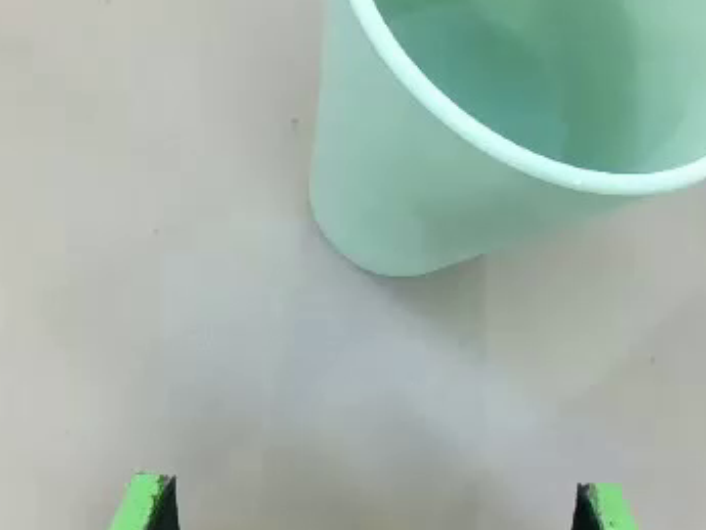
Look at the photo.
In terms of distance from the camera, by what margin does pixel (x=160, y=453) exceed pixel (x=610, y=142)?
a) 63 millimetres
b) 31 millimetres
a

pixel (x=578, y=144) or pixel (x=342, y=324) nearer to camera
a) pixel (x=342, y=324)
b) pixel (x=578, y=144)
b

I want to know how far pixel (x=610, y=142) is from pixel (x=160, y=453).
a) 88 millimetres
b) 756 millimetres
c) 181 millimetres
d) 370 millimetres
c

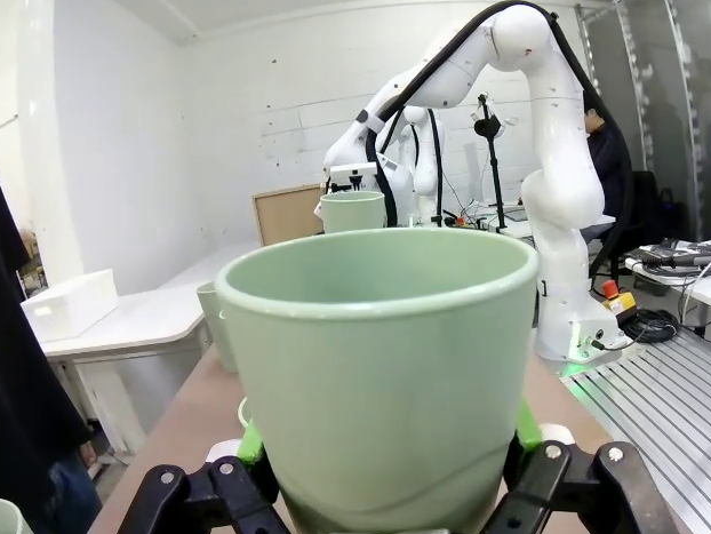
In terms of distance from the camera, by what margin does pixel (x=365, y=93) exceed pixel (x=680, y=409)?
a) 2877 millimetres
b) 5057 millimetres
a

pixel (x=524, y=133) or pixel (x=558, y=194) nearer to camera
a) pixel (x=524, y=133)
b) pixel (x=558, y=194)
b

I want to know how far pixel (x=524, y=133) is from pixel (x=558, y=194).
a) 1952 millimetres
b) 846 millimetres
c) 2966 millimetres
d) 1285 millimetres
c

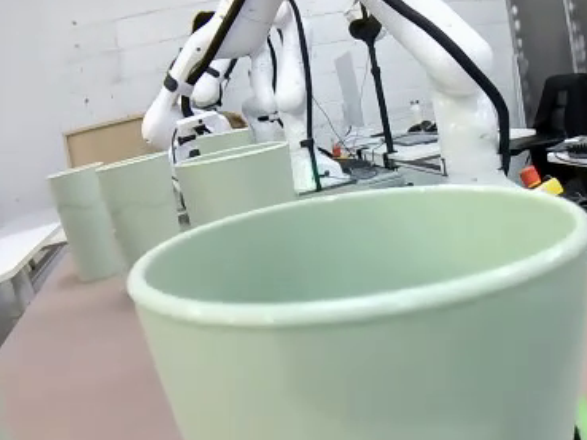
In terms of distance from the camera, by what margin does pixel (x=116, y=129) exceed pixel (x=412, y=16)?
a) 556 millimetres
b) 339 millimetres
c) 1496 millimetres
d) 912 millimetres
c

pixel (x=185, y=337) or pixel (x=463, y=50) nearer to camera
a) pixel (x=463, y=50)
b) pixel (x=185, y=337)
b

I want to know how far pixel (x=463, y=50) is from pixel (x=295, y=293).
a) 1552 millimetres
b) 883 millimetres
b

